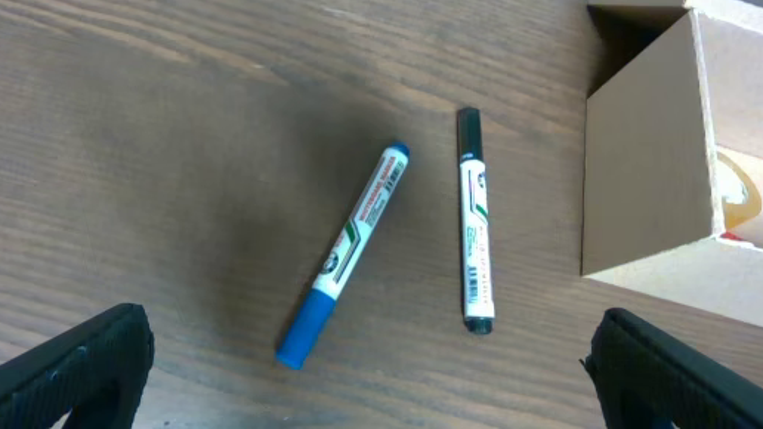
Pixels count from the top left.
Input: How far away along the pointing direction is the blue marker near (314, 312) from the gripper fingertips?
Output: About 11.7 centimetres.
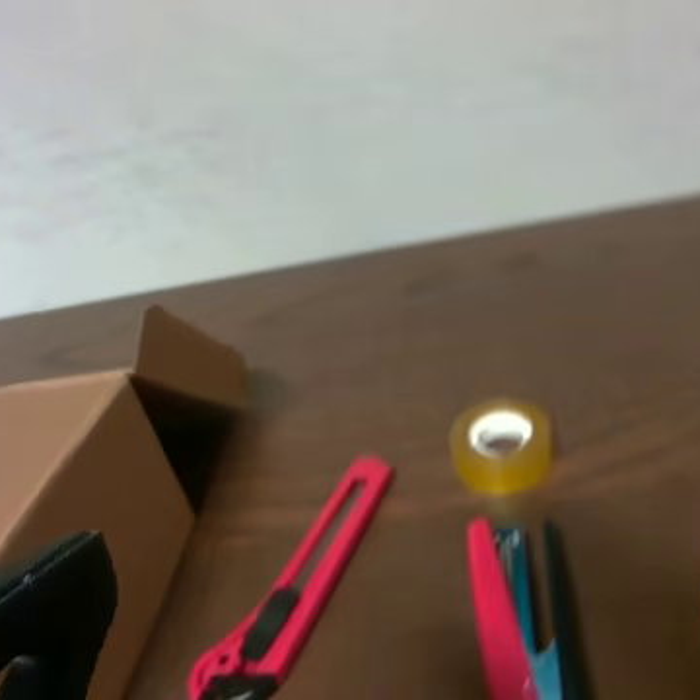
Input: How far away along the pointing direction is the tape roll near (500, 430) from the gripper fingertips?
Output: About 23.0 centimetres.
